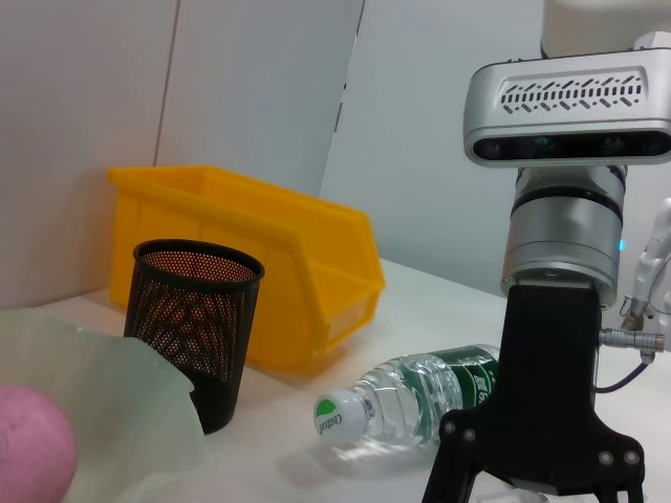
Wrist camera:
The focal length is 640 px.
distant one of the point at (239, 180), the point at (419, 63) = The point at (419, 63).
the point at (395, 428) range from camera = 16.1 inches.
the point at (239, 180)–the point at (402, 86) distance = 15.7 inches.
the point at (419, 63) → the point at (392, 212) length = 8.6 inches.
estimated depth of the point at (327, 108) = 36.2 inches.
camera depth of the point at (402, 86) = 36.6 inches.
the point at (490, 219) depth from viewpoint = 37.0 inches.
